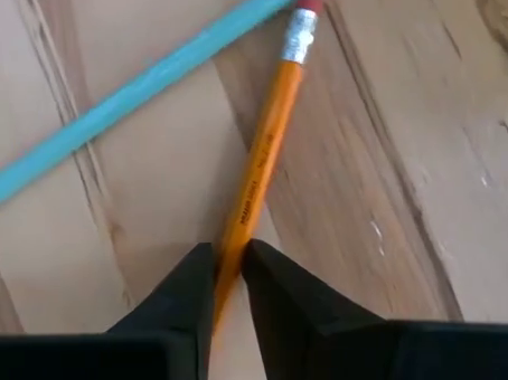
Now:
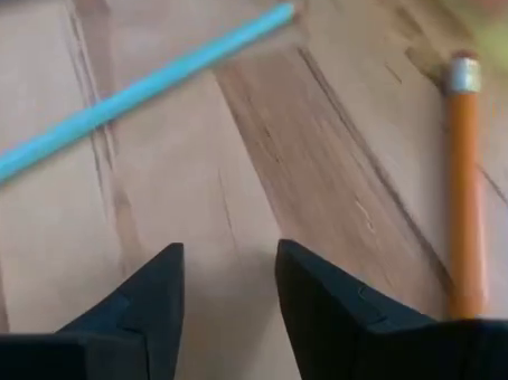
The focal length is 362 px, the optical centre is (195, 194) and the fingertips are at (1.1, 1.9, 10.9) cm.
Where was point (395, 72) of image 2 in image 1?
[453, 38]
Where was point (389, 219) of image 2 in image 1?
[406, 242]
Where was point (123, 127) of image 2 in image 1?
[108, 141]
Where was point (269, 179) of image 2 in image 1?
[274, 197]
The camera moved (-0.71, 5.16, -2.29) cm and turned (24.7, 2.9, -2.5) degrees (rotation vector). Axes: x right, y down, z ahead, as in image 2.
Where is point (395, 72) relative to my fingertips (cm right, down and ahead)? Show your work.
In image 1: (453, 38)
Lens distortion: small
With the camera's turn undone = (453, 38) rotated by (-24.7, -2.9, 2.5) degrees = (411, 214)
Shift in y = 214 − 72 = 142 px
Pixels from centre = 214 − 194 = 20 px
Depth = (focal length × move down − pixels from centre × move ahead) ÷ shift = (362 × 5.16 − 20 × (-2.29)) ÷ 142 = (1867.92 − (-45.8)) ÷ 142 = 1913.72 ÷ 142 = 13.5 cm
Right of the camera ≈ 7.6 cm
Down from the camera ≈ -4.6 cm
Offset = (right, down, depth) − fingertips = (7.6, -4.6, 13.5) − (1.1, 1.9, 10.9) = (6.5, -6.5, 2.6) cm
If I closed now, would that point be between the fingertips? no
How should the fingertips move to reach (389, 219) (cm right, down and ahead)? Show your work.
In image 1: (406, 242)
Lens distortion: small
With the camera's turn undone = (406, 242) rotated by (-24.7, -2.9, 2.5) degrees = (410, 429)
Shift in y = 429 − 219 = 210 px
Pixels from centre = 429 − 194 = 235 px
Depth = (focal length × move down − pixels from centre × move ahead) ÷ shift = (362 × 5.16 − 235 × (-2.29)) ÷ 210 = (1867.92 − (-538.15)) ÷ 210 = 2406.07 ÷ 210 = 11.5 cm
Right of the camera = (x − centre x) × depth ÷ focal length = (389 − 195) × 11.5 ÷ 362 = 6.2 cm
Down from the camera = (y − centre y) × depth ÷ focal length = (219 − 194) × 11.5 ÷ 362 = 0.8 cm
Offset = (right, down, depth) − fingertips = (6.2, 0.8, 11.5) − (1.1, 1.9, 10.9) = (5.1, -1.1, 0.6) cm
If I closed now, would that point be between the fingertips? no
